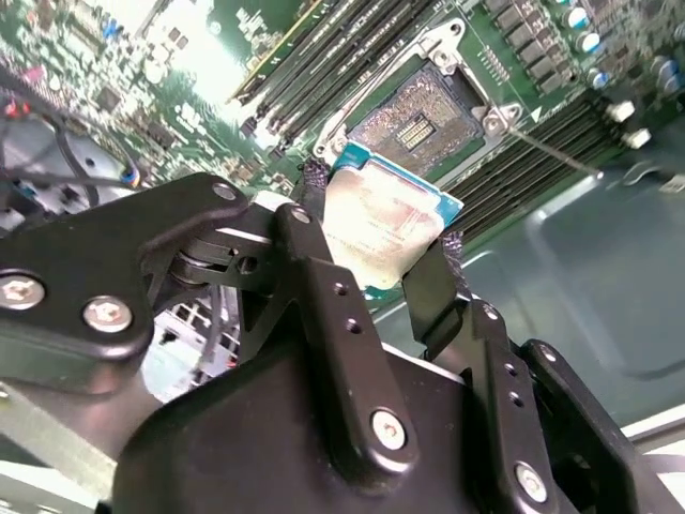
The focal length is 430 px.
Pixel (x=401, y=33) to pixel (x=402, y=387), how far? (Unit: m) I get 0.188 m.
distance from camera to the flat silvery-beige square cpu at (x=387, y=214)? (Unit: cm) Approximately 14.2 cm.
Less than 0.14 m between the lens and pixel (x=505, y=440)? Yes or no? yes
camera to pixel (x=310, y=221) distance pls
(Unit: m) It's roughly 0.112 m from the lens.
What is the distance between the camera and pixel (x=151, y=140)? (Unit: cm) I'd say 24.9 cm.
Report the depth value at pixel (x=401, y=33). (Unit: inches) I'd say 8.3 in.
